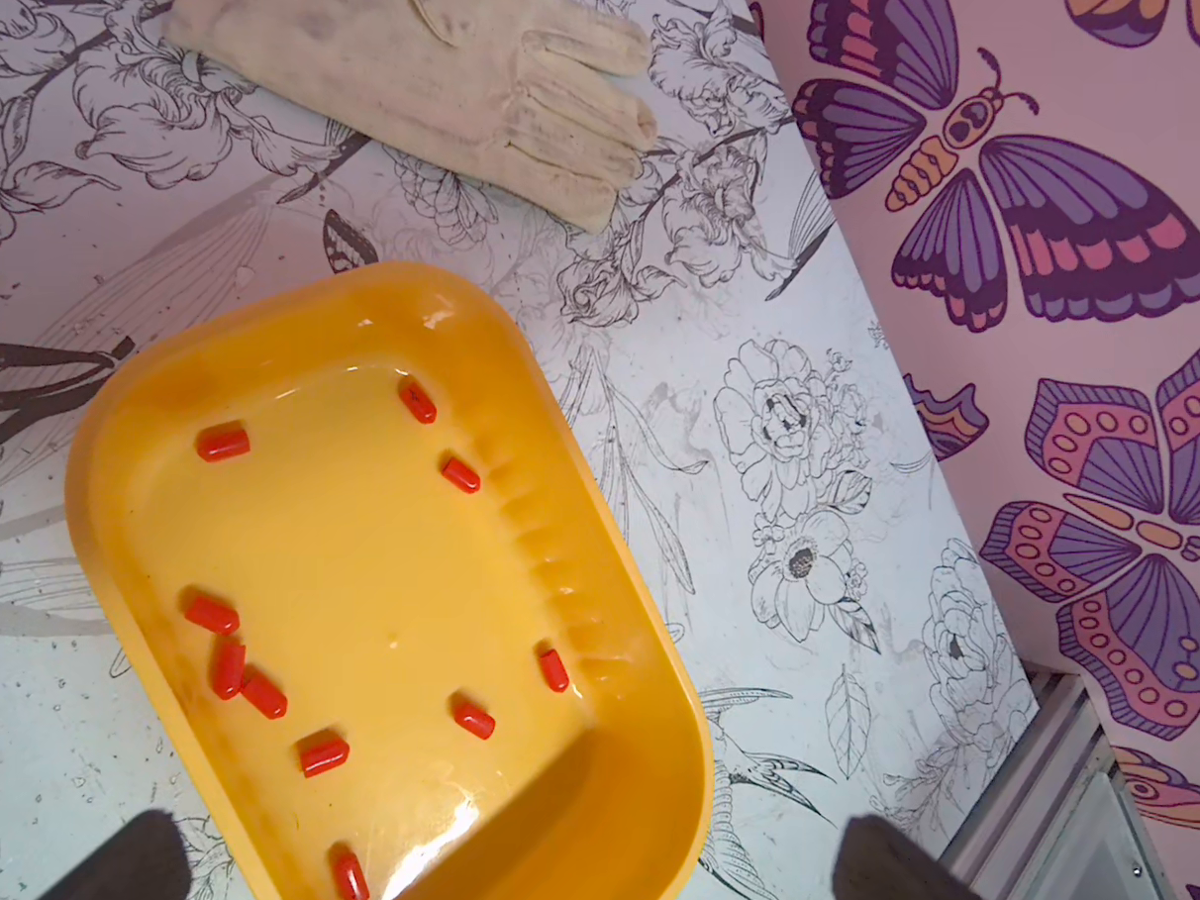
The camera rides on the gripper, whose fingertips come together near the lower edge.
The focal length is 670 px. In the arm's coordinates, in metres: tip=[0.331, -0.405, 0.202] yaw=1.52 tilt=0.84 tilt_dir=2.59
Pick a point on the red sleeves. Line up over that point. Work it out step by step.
Red sleeves: pixel (225, 445)
Spot straight below the gripper: (281, 728)
Gap right in the image ≈ -0.029 m
Gap up in the image ≈ 0.100 m
Image right, in the arm's axes = (cos(yaw), sin(yaw)) = (cos(1.52), sin(1.52)) = (0.051, 0.999)
Image up, in the arm's axes = (-sin(yaw), cos(yaw)) = (-0.999, 0.051)
Move = gap right × image right + gap up × image up = -0.029 × (0.051, 0.999) + 0.100 × (-0.999, 0.051) = (-0.101, -0.024) m
Target = tip + move = (0.331, -0.405) + (-0.101, -0.024) = (0.230, -0.429) m
Length of the move = √((-0.101)² + (-0.024)²) = 0.104 m
Lined up before the move (within 0.02 m)? 0.104 ≥ 0.02, so no
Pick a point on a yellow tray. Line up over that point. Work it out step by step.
Yellow tray: pixel (665, 766)
Spot straight below the gripper: (281, 728)
Gap right in the image ≈ 0.155 m
Gap up in the image ≈ -0.020 m
Image right, in the arm's axes = (cos(yaw), sin(yaw)) = (cos(1.52), sin(1.52)) = (0.051, 0.999)
Image up, in the arm's axes = (-sin(yaw), cos(yaw)) = (-0.999, 0.051)
Move = gap right × image right + gap up × image up = 0.155 × (0.051, 0.999) + (-0.020) × (-0.999, 0.051) = (0.028, 0.154) m
Target = tip + move = (0.331, -0.405) + (0.028, 0.154) = (0.359, -0.251) m
Length of the move = √(0.028² + 0.154²) = 0.157 m
Lined up before the move (within 0.02 m)? 0.157 ≥ 0.02, so no
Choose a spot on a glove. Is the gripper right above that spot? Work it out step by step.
Glove: pixel (418, 49)
Spot straight below the gripper: (281, 728)
Gap right in the image ≈ 0.042 m
Gap up in the image ≈ 0.303 m
Image right, in the arm's axes = (cos(yaw), sin(yaw)) = (cos(1.52), sin(1.52)) = (0.051, 0.999)
Image up, in the arm's axes = (-sin(yaw), cos(yaw)) = (-0.999, 0.051)
Move = gap right × image right + gap up × image up = 0.042 × (0.051, 0.999) + 0.303 × (-0.999, 0.051) = (-0.301, 0.057) m
Target = tip + move = (0.331, -0.405) + (-0.301, 0.057) = (0.030, -0.348) m
Length of the move = √((-0.301)² + 0.057²) = 0.306 m
Lined up (within 0.02 m)? 0.306 ≥ 0.02, so no
